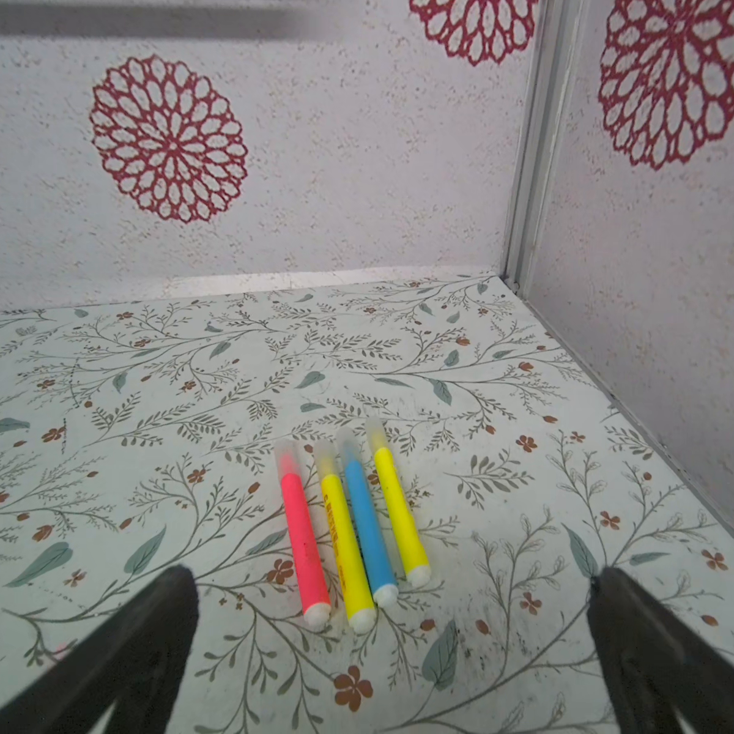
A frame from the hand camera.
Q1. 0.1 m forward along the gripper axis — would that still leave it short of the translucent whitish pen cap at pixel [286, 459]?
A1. Yes.

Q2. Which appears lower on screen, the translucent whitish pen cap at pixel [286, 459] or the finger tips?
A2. The finger tips are lower in the photo.

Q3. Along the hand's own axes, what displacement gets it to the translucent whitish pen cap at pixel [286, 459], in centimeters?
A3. You'd move 8.1 cm to the left, 12.0 cm down and 18.8 cm forward.

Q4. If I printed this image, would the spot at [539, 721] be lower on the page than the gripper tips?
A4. Yes.

